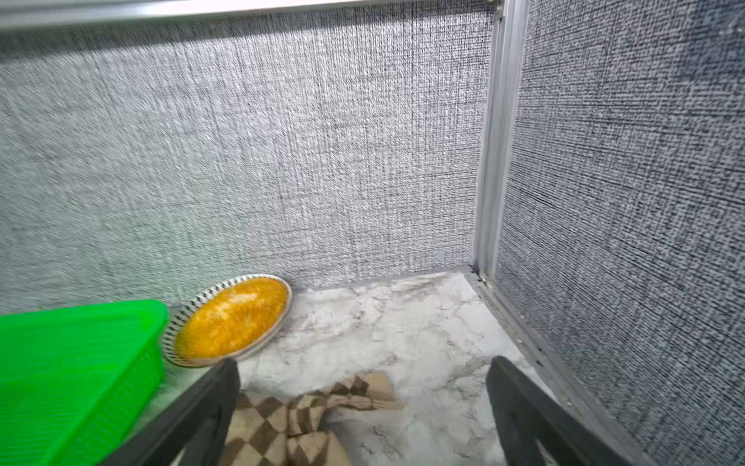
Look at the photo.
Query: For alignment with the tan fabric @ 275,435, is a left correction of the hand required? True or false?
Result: true
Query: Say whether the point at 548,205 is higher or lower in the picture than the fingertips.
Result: higher
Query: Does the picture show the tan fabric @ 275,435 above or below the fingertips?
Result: below
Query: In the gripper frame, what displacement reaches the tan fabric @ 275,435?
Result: 3.9 inches to the left; 9.4 inches down; 4.0 inches forward
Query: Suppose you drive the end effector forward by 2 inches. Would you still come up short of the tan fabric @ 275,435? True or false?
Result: true
